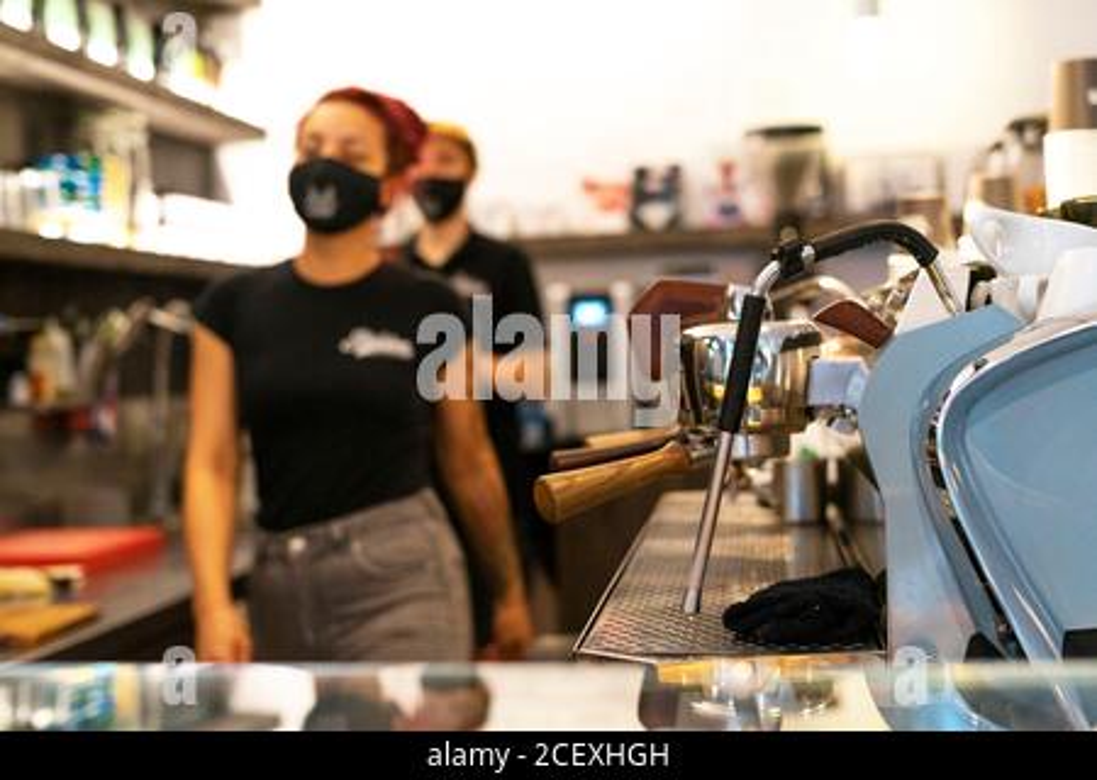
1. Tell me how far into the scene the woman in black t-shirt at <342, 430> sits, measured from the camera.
roughly 3.45 meters
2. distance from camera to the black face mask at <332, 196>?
roughly 2.79 meters
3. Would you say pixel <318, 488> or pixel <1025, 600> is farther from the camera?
pixel <318, 488>
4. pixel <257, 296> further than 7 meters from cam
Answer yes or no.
no
